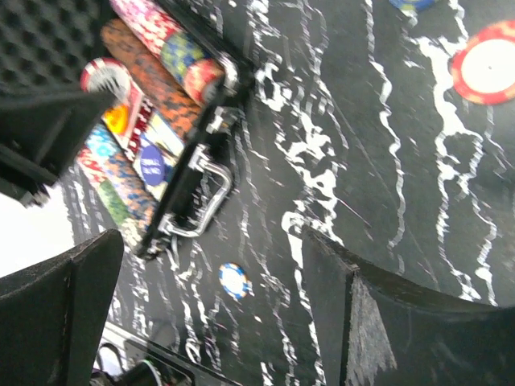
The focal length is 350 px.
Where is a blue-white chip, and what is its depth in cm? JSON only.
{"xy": [236, 283], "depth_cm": 38.6}
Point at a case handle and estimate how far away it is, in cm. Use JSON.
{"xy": [200, 164], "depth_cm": 34.4}
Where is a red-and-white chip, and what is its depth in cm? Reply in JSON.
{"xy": [501, 62], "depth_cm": 19.0}
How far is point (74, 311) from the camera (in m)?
0.102
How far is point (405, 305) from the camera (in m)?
0.066
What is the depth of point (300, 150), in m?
0.298
